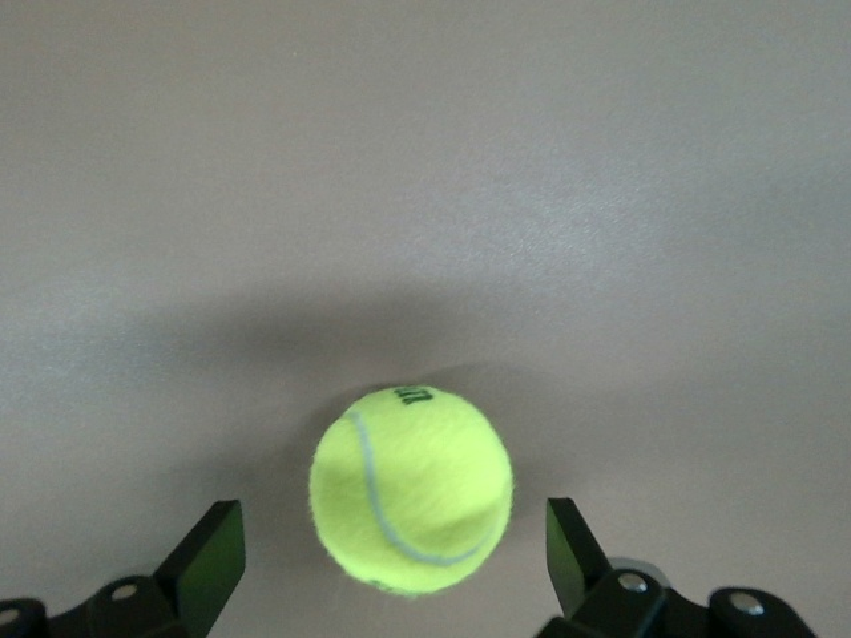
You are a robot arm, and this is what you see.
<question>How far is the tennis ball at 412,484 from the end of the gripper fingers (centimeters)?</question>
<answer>Close to 2.3 cm.</answer>
